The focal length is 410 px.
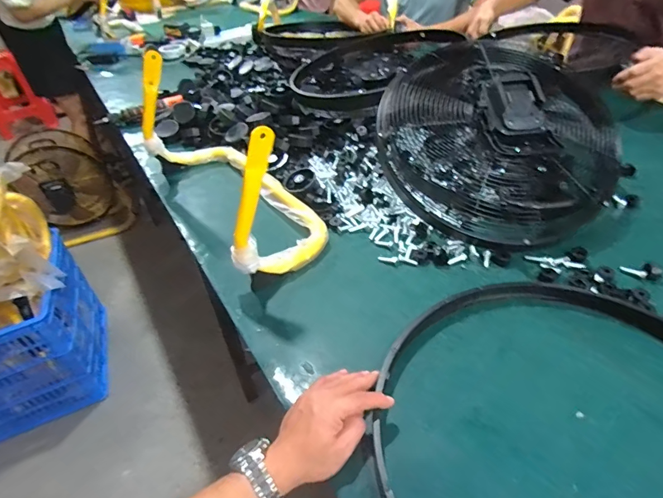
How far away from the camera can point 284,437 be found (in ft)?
1.43

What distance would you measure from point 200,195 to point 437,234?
539mm

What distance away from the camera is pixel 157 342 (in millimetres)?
1626

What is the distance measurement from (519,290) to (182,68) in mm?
1737

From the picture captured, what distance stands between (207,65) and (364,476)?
183.8 cm

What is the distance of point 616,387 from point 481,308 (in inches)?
7.29

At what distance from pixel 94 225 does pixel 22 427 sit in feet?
4.55

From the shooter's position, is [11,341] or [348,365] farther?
[11,341]

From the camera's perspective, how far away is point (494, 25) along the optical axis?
4.549 ft

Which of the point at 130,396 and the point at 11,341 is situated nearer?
the point at 11,341

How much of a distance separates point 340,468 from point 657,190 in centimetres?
85.7

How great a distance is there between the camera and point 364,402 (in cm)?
44.4

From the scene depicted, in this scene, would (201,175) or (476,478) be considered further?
(201,175)

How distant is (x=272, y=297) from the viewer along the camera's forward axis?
657 mm

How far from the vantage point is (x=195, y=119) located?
1.15 m

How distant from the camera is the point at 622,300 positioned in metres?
0.60

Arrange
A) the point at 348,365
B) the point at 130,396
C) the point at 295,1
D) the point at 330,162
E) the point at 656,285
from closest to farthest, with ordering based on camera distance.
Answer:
1. the point at 348,365
2. the point at 656,285
3. the point at 330,162
4. the point at 130,396
5. the point at 295,1

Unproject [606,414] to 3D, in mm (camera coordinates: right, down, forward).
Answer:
(321, 193, 474)

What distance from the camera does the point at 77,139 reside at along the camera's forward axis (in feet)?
7.94

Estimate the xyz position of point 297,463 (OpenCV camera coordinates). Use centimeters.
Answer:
(-3.5, 22.0, 41.6)

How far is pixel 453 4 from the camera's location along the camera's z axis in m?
1.69

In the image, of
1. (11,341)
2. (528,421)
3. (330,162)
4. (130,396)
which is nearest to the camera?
(528,421)

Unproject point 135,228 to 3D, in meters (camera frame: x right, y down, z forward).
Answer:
(-1.127, -0.121, 2.338)
